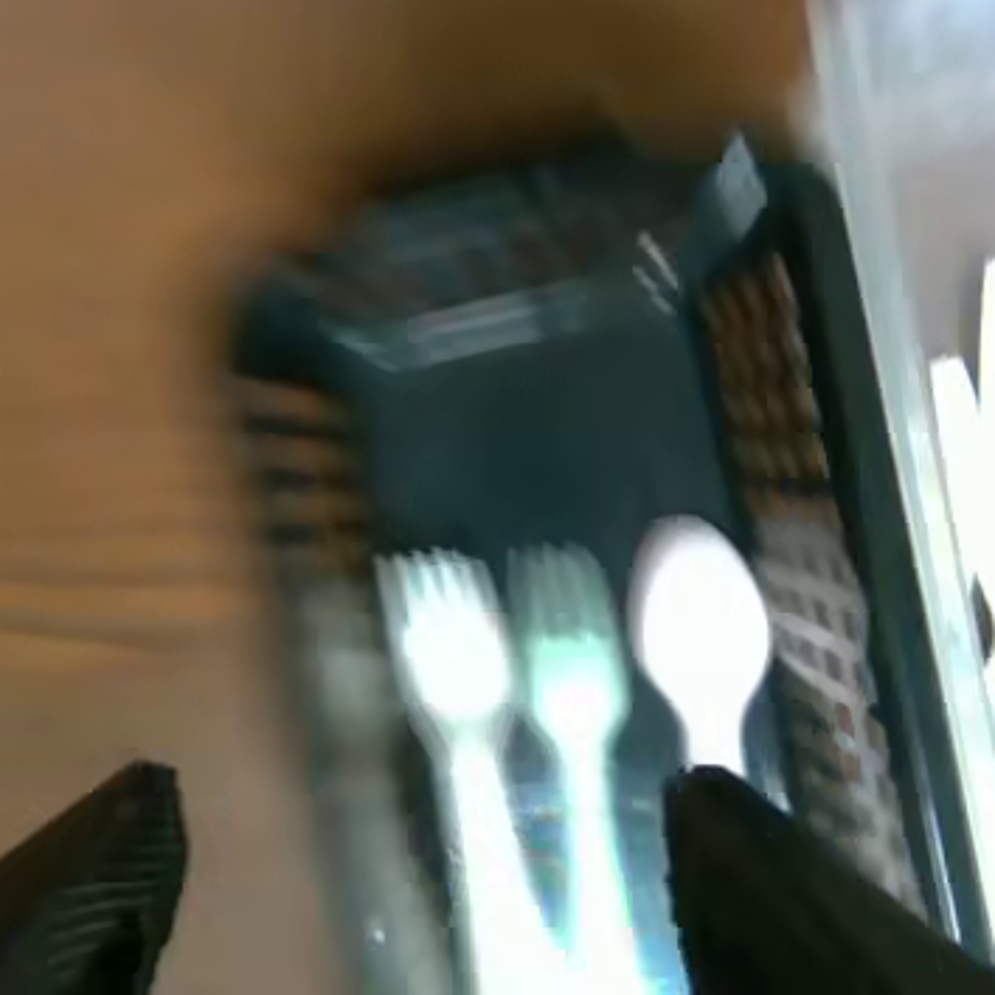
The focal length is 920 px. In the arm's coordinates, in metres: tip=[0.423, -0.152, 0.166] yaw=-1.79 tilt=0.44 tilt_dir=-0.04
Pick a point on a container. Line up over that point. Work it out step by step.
Container: at (349, 265)
Going straight down, the gripper lands at: (460, 594)
Offset right in the picture ≈ -0.033 m
Offset up in the picture ≈ 0.097 m
Picture right, in the arm's axes = (cos(yaw), sin(yaw)) = (cos(-1.79), sin(-1.79)) = (-0.217, -0.976)
Picture up, in the arm's axes = (-sin(yaw), cos(yaw)) = (0.976, -0.217)
Move = offset right · picture right + offset up · picture up = -0.033 · (-0.217, -0.976) + 0.097 · (0.976, -0.217) = (0.102, 0.011) m
Target = tip + move = (0.423, -0.152) + (0.102, 0.011) = (0.525, -0.141) m
Length of the move = √(0.102² + 0.011²) = 0.103 m
Lined up already (within 0.02 m)? 0.103 ≥ 0.02, so no
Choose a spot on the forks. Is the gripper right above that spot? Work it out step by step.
Forks: at (451, 659)
Going straight down, the gripper lands at: (460, 594)
Offset right in the picture ≈ -0.002 m
Offset up in the picture ≈ -0.018 m
Picture right, in the arm's axes = (cos(yaw), sin(yaw)) = (cos(-1.79), sin(-1.79)) = (-0.217, -0.976)
Picture up, in the arm's axes = (-sin(yaw), cos(yaw)) = (0.976, -0.217)
Move = offset right · picture right + offset up · picture up = -0.002 · (-0.217, -0.976) + (-0.018) · (0.976, -0.217) = (-0.017, 0.006) m
Target = tip + move = (0.423, -0.152) + (-0.017, 0.006) = (0.406, -0.146) m
Length of the move = √((-0.017)² + 0.006²) = 0.018 m
Lined up (within 0.02 m)? 0.018 < 0.02, so yes
